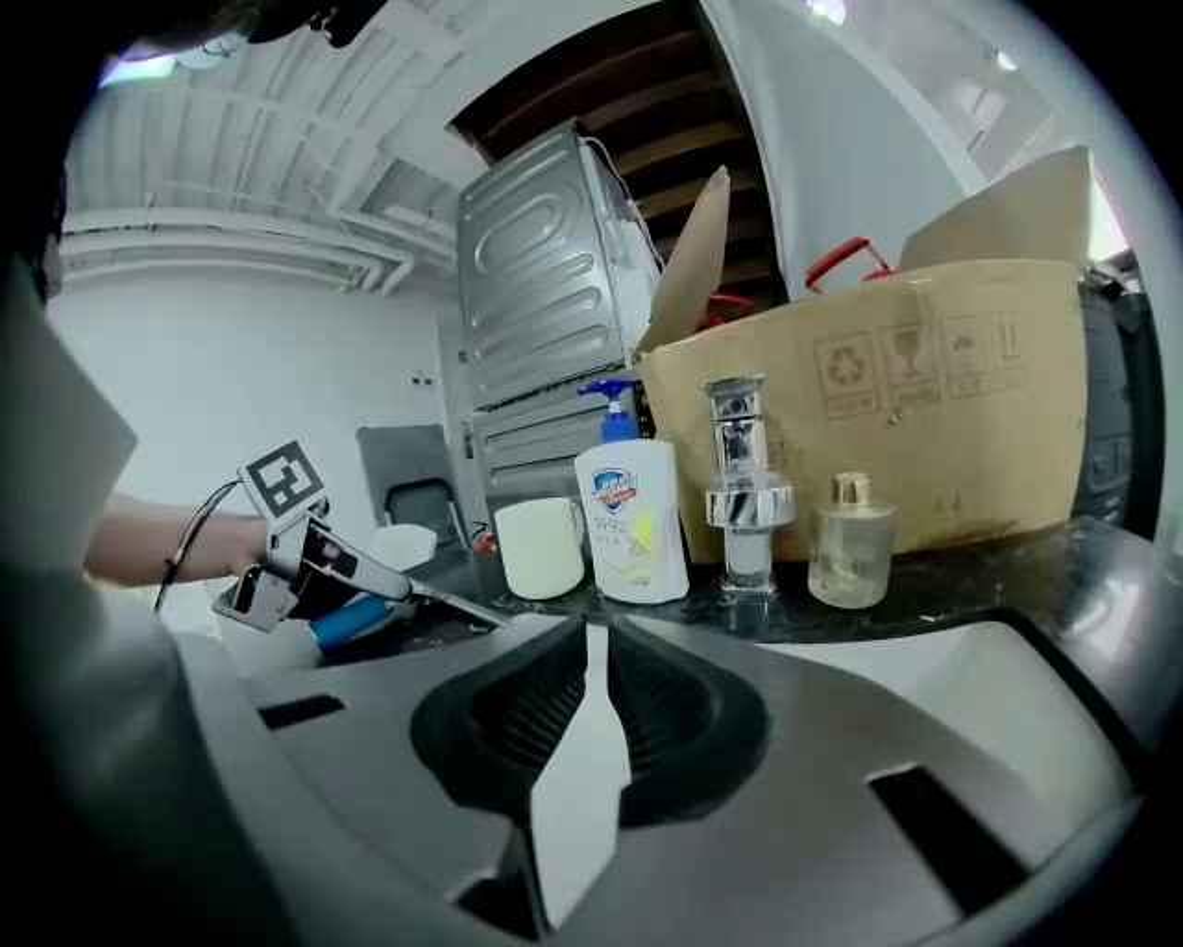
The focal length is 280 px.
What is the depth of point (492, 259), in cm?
67.0
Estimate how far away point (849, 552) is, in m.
0.160
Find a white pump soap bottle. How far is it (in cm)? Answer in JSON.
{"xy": [629, 520], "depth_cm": 22.6}
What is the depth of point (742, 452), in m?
0.208
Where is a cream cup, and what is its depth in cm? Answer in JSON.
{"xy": [542, 546], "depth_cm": 27.6}
